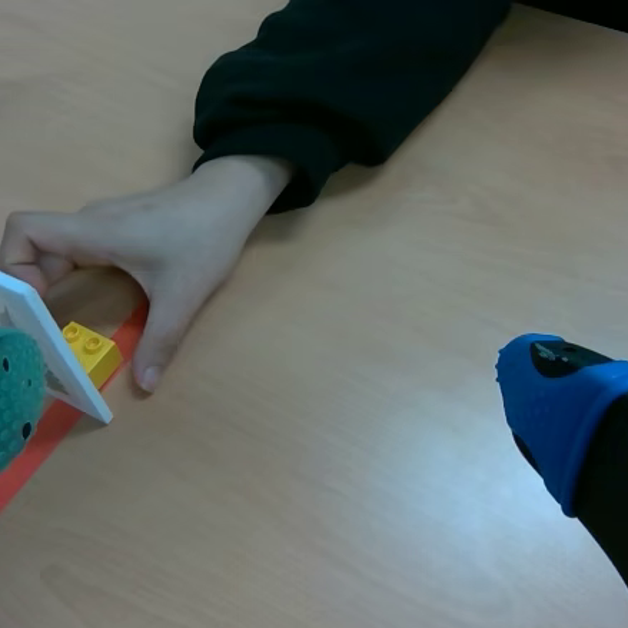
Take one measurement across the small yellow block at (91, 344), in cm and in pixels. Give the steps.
True span ≈ 3.4 cm
Edge pixels: (79, 325), (111, 374)
Apparent span = √((111 - 79)² + (374 - 325)²) = 59 px
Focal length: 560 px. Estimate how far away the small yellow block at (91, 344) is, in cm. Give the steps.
Depth = focal length × true span / apparent span = 560 × 3.4 / 59 = 32.3 cm
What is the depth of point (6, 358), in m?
0.100
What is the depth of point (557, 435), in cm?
9.4
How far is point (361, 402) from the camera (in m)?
0.325
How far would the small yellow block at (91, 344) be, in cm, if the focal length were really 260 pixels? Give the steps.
Depth = focal length × true span / apparent span = 260 × 3.4 / 59 = 15.0 cm
